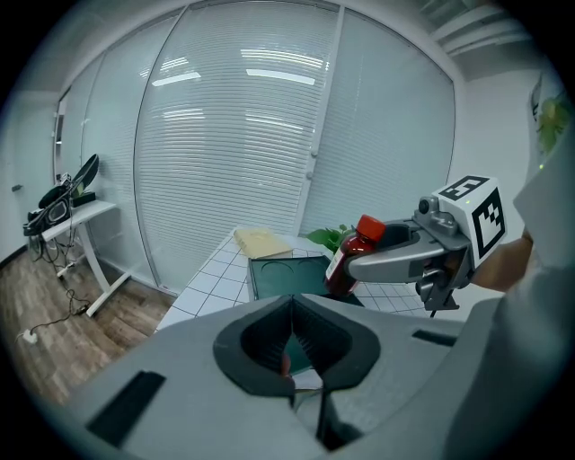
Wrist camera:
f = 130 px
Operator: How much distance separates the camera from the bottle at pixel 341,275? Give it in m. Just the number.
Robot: 0.15
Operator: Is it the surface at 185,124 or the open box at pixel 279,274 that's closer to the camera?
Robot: open box at pixel 279,274
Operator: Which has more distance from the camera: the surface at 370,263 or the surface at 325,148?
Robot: surface at 325,148
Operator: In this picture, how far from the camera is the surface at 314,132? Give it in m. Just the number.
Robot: 0.56
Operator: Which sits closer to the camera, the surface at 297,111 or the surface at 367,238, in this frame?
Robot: surface at 367,238
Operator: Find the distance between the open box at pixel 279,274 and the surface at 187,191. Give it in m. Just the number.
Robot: 0.71
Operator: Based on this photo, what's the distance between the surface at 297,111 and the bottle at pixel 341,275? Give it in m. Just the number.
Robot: 0.73
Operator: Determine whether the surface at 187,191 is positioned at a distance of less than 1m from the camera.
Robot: Yes.
